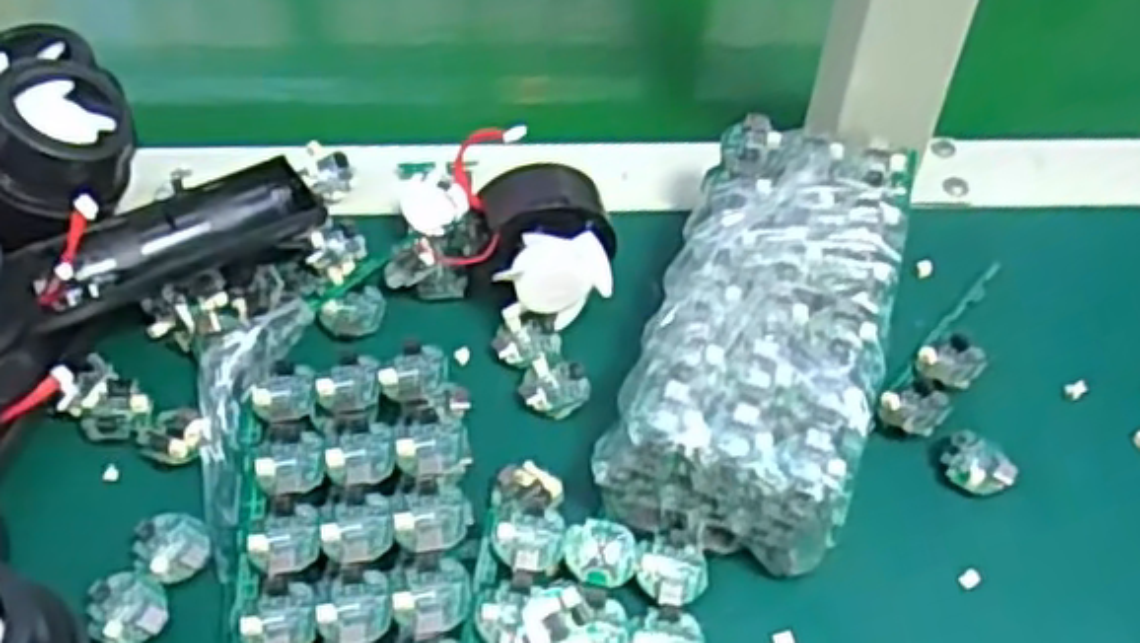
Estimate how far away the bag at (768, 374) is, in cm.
43.4
